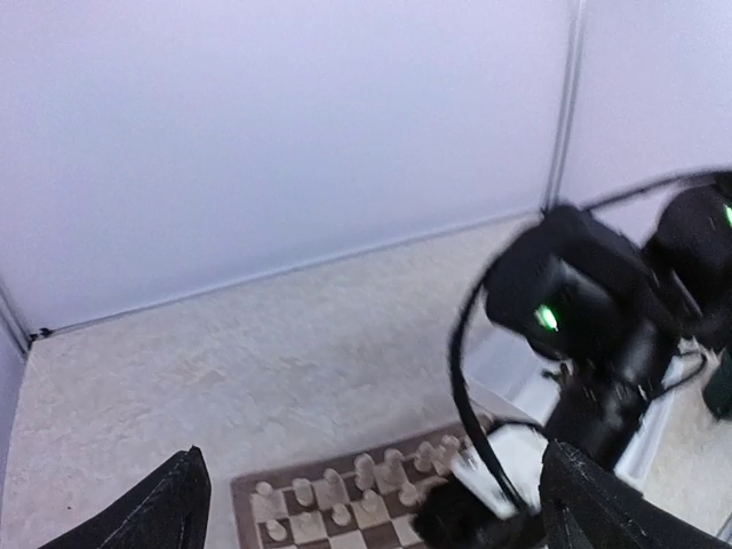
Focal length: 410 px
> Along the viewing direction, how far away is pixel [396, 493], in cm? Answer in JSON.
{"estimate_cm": 35.3}
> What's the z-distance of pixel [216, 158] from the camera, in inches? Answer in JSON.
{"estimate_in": 22.5}
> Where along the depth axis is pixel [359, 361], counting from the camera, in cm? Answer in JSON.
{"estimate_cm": 53.3}
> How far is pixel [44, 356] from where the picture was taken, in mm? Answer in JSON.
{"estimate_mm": 512}
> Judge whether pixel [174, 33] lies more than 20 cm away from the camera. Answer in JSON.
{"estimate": true}
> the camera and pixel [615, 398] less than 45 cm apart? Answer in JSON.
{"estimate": true}
